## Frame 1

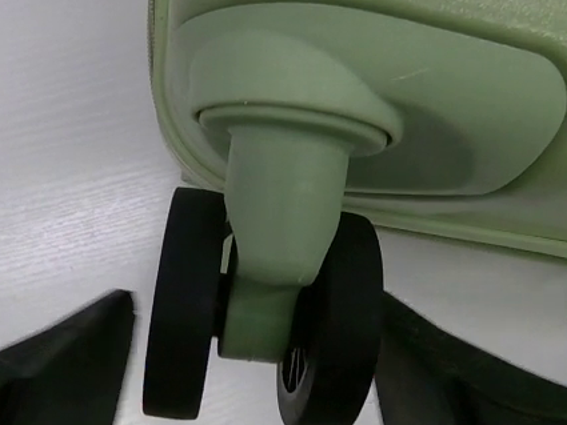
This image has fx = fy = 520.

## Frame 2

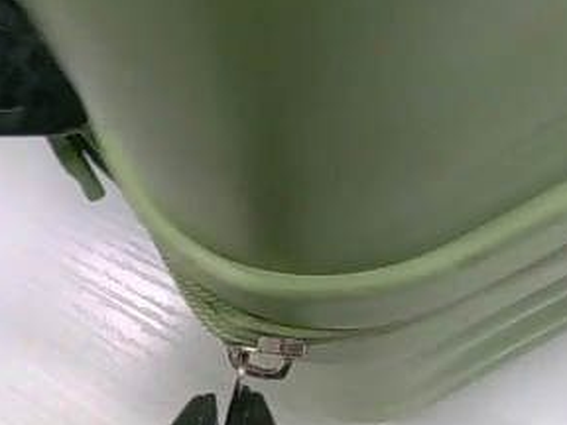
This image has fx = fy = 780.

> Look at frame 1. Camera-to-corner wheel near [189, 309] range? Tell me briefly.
Roughly 11.1 cm.
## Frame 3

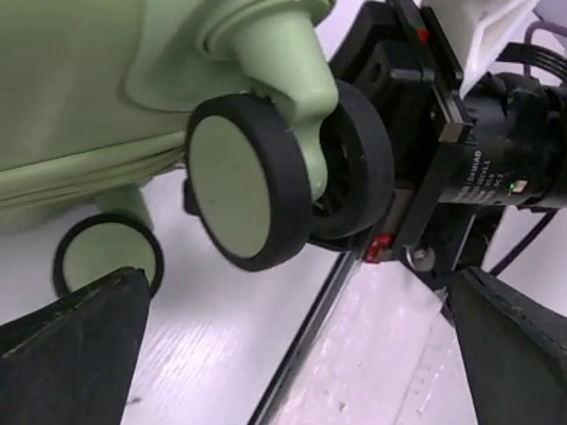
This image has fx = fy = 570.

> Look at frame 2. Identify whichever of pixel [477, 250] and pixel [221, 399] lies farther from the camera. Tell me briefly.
Pixel [221, 399].
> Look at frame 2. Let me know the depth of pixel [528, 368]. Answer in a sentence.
Pixel [528, 368] sits about 24.5 cm away.
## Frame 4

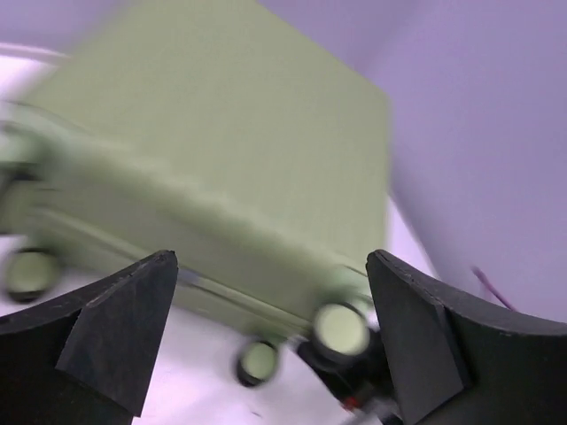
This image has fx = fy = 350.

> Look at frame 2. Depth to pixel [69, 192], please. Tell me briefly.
Roughly 31.3 cm.
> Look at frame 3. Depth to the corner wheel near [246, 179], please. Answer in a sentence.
It's roughly 18.8 cm from the lens.
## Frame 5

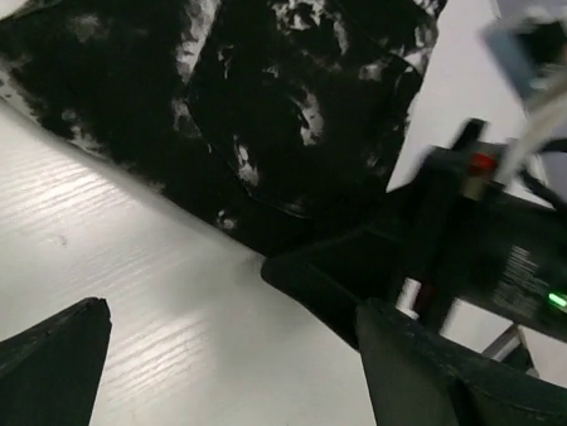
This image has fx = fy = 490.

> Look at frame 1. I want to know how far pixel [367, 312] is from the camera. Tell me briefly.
About 11.2 cm from the camera.
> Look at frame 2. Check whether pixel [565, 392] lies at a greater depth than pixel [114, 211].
no
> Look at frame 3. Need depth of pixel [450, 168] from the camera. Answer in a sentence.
The depth is 22.3 cm.
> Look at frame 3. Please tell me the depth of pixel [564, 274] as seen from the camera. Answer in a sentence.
Its depth is about 57.6 cm.
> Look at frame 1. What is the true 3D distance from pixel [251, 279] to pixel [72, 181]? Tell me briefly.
23.5 cm or so.
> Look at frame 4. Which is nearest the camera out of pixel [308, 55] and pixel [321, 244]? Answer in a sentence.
Pixel [321, 244] is nearer the lens.
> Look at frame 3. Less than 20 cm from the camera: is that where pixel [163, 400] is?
no
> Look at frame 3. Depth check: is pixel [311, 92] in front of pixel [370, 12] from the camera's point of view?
yes
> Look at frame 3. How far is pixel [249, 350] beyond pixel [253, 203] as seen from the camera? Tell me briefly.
Close to 19.0 cm.
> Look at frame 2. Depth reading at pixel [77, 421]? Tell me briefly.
Close to 27.1 cm.
